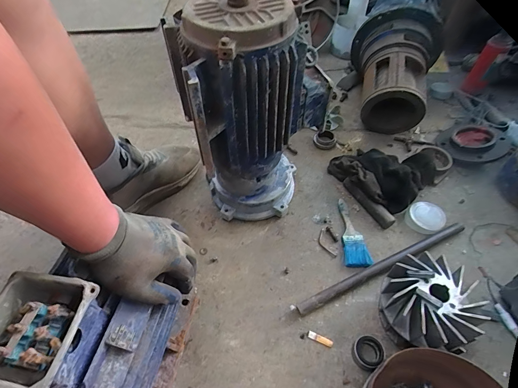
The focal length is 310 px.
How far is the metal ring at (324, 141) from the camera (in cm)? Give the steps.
Endpoints: (312, 140), (336, 140)
True size: about 6.1 cm
Size in pixels = 336 - 312 = 24 px
Depth = focal length * true size / size in pixels = 310 * 6.1 / 24 = 78.8 cm
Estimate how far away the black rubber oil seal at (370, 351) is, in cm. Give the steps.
Endpoints: (368, 335), (368, 371)
True size: about 5.7 cm
Size in pixels = 371 - 335 = 36 px
Depth = focal length * true size / size in pixels = 310 * 5.7 / 36 = 49.1 cm
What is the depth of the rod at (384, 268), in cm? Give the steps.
Endpoints: (297, 311), (460, 224)
True size: about 35.1 cm
Size in pixels = sqrt((460 - 297)^2 + (311 - 224)^2) = 185 px
Depth = focal length * true size / size in pixels = 310 * 35.1 / 185 = 58.8 cm
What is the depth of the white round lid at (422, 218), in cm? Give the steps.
Endpoints: (404, 218), (446, 218)
True size: about 9.0 cm
Size in pixels = 446 - 404 = 42 px
Depth = focal length * true size / size in pixels = 310 * 9.0 / 42 = 66.4 cm
